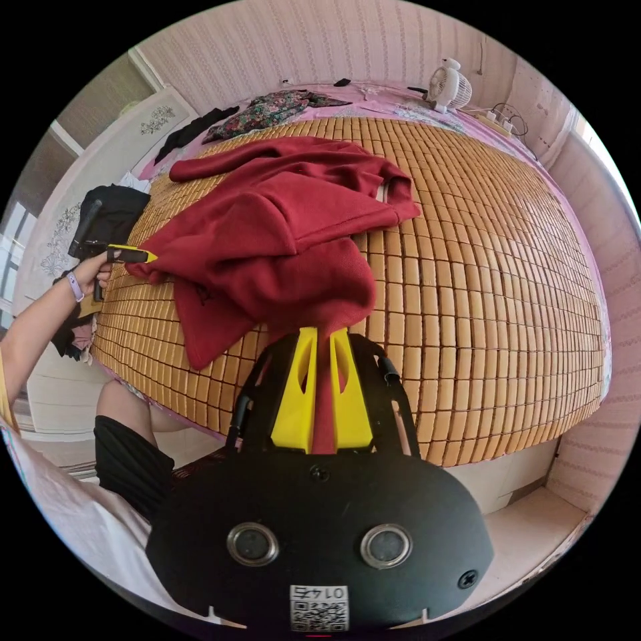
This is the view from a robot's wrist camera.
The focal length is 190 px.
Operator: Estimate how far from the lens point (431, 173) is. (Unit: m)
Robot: 0.26
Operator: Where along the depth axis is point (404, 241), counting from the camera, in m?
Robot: 0.23
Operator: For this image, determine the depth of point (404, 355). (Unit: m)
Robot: 0.20
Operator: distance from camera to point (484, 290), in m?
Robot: 0.20
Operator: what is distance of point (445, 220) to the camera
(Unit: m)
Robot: 0.23
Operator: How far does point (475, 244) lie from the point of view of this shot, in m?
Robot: 0.22
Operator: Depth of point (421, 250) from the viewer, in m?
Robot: 0.23
